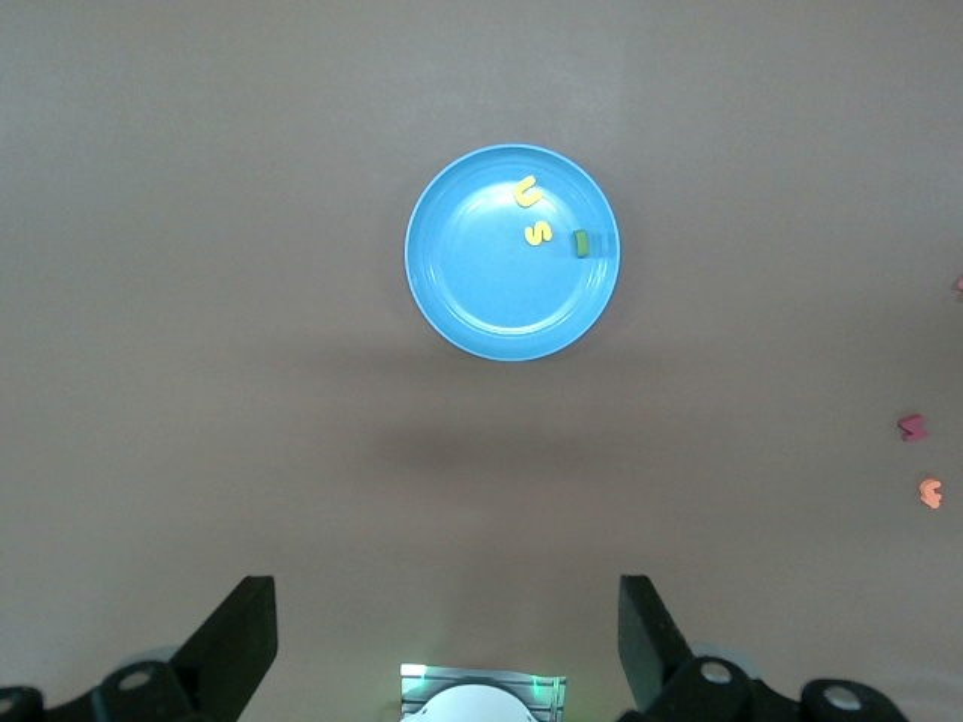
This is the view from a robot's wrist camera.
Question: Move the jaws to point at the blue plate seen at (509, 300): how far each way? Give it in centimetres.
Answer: That's 3.2 cm to the right and 9.2 cm up.

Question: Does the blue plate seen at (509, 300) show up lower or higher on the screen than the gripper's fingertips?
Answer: The blue plate seen at (509, 300) is higher in the frame.

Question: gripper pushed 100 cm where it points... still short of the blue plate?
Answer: No

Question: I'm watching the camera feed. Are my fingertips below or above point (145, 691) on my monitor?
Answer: The fingertips appear above point (145, 691) in the picture.

